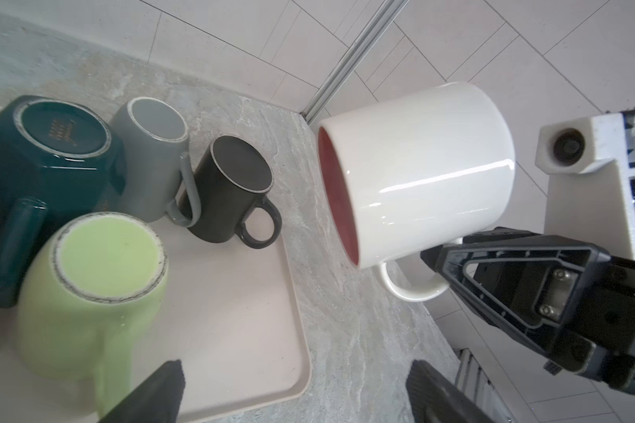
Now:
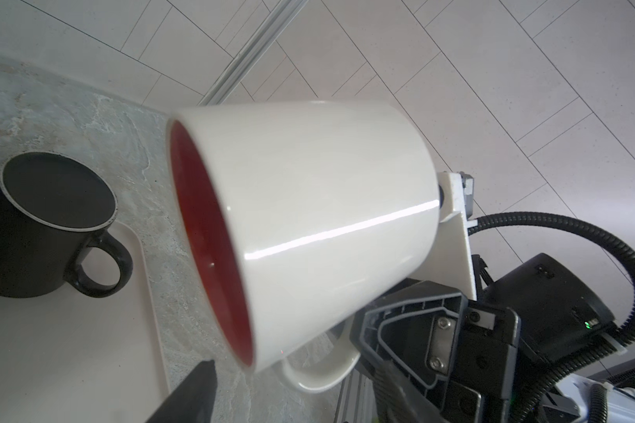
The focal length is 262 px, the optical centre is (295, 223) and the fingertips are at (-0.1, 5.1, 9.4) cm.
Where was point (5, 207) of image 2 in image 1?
[213, 172]
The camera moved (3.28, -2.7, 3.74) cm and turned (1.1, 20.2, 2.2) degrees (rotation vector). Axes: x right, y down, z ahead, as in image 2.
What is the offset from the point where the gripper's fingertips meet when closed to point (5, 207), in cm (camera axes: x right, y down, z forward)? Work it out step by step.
Match in image 1: (213, 172)
Lens distortion: small
Corrected for the turn = (213, 172) rotated by (-1.1, -20.2, -2.2) degrees = (92, 173)
Disparity in x = 92 − 5 = 87 px
Pixels from centre = 92 − 295 = -203 px
Depth = (focal length × move right − pixels from centre × move ahead) / disparity = (262 × 3.28 − (-203) × 3.74) / 87 = (859.36 − (-759.22)) / 87 = 1618.58 / 87 = 18.6 cm
Right of the camera = (x − centre x) × depth / focal length = (5 − 295) × 18.6 / 262 = -20.6 cm
Down from the camera = (y − centre y) × depth / focal length = (207 − 223) × 18.6 / 262 = -1.1 cm
Offset = (right, down, depth) − fingertips = (-20.6, -1.1, 18.6) − (-0.1, 5.1, 9.4) = (-20.5, -6.2, 9.2) cm
Between the fingers? no
